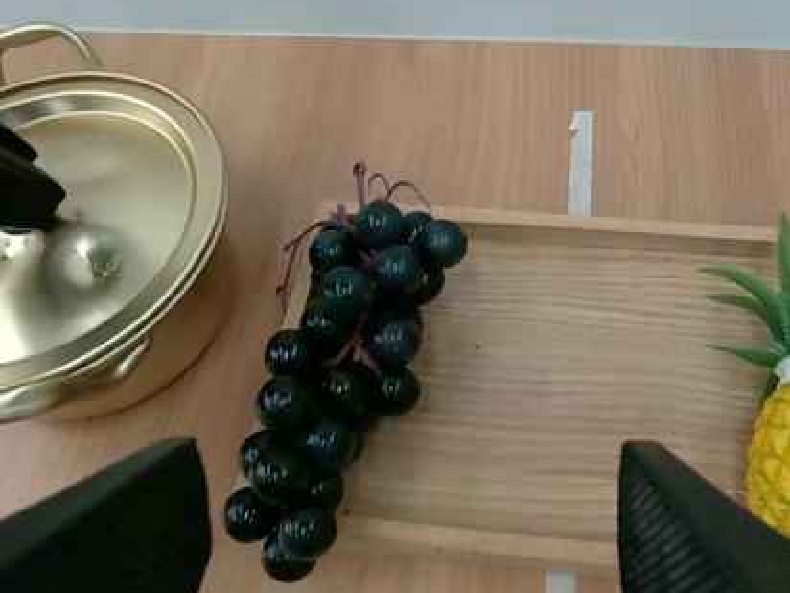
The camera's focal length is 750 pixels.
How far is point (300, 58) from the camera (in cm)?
46.7
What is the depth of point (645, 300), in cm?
35.2
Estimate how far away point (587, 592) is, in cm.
29.3
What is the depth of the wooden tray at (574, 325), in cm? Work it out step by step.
Physical size ≈ 15.9 cm
Edges: (540, 566), (576, 217)
Apparent size = √((576 − 540)² + (566 − 217)²) = 351 px
Depth = focal length × physical size / apparent size = 750 × 15.9 / 351 = 34.0 cm
